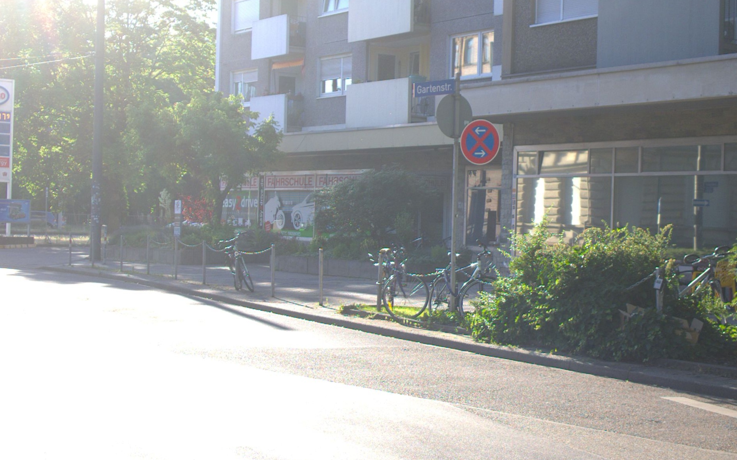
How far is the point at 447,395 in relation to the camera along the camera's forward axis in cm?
1179

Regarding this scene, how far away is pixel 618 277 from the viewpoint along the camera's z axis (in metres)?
15.2

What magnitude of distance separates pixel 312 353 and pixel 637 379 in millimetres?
3722

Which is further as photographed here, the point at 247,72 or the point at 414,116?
the point at 247,72

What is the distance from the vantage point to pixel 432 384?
12.6m

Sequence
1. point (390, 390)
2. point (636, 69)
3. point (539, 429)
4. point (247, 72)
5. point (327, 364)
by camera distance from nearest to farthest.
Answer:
point (539, 429) → point (390, 390) → point (327, 364) → point (636, 69) → point (247, 72)

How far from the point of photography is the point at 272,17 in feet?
163

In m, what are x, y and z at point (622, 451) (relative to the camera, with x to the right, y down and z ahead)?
(1.68, 1.46, 9.02)

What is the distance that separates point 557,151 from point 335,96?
19.2 m

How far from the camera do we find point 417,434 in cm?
951

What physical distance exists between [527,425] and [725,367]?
3853 mm

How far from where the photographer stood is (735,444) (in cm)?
944

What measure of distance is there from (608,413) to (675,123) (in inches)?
576

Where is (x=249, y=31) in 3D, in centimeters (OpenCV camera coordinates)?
(-456, -755, 5194)

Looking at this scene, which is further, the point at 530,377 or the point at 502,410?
the point at 530,377

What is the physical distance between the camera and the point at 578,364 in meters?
14.5

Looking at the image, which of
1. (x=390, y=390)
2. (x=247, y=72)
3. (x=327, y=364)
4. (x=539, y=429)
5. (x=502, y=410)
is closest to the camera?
(x=539, y=429)

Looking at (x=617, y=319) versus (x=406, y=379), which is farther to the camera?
(x=617, y=319)

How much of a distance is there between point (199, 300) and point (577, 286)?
10.3 m

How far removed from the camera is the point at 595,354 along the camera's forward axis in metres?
14.9

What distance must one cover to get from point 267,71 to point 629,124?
87.2 feet

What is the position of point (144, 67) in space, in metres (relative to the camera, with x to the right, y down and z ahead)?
(-10.74, -7.79, 65.25)

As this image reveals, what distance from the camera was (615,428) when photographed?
397 inches
